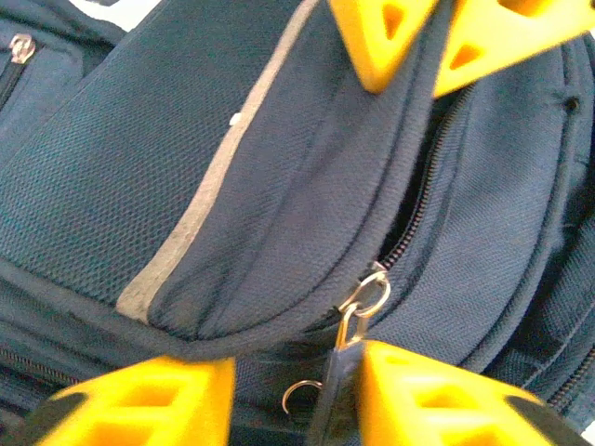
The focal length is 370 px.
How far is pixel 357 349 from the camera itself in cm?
8.3

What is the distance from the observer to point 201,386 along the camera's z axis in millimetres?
69

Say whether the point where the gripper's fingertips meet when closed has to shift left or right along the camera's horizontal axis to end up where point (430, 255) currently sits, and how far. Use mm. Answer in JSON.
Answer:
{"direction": "right", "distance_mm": 37}

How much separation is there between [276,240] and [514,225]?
7.5 centimetres

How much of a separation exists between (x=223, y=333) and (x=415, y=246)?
0.054m

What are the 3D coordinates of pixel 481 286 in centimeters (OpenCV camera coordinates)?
(5.3, 1.7, 10.2)

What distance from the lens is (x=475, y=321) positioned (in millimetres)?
101

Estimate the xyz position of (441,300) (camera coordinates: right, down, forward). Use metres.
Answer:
(0.040, 0.020, 0.098)

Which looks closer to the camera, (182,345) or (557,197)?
(182,345)

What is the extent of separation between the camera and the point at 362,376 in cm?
8.5

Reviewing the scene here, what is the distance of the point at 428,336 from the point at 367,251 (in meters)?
0.042

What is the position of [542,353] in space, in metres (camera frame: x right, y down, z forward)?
(0.075, 0.038, 0.107)

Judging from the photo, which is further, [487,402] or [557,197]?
[557,197]

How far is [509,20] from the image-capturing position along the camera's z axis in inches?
2.68

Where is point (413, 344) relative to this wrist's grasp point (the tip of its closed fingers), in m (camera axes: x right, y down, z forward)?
(0.031, -0.004, 0.001)

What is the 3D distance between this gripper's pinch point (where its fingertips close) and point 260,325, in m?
0.027

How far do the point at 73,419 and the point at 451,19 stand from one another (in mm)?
97

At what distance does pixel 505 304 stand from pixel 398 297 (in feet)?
0.113

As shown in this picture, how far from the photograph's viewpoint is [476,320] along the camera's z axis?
0.101 meters

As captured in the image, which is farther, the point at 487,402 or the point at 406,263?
the point at 406,263

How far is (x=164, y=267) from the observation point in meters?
0.085

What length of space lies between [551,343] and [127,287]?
119 mm

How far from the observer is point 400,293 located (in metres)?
0.095

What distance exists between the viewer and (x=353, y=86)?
87 millimetres
